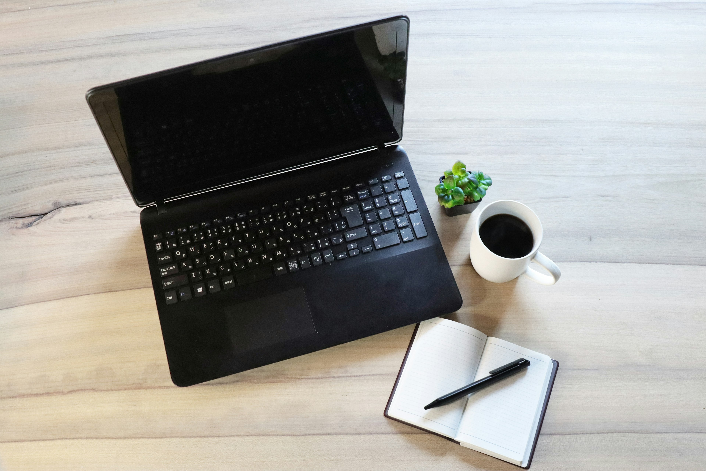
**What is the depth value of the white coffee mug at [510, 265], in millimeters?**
689 mm

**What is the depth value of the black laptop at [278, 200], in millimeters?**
770 mm

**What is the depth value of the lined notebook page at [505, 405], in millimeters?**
693 mm

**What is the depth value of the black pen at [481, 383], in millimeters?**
691 mm

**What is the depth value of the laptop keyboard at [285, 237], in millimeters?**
748 mm

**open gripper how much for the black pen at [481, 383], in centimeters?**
1.1 cm

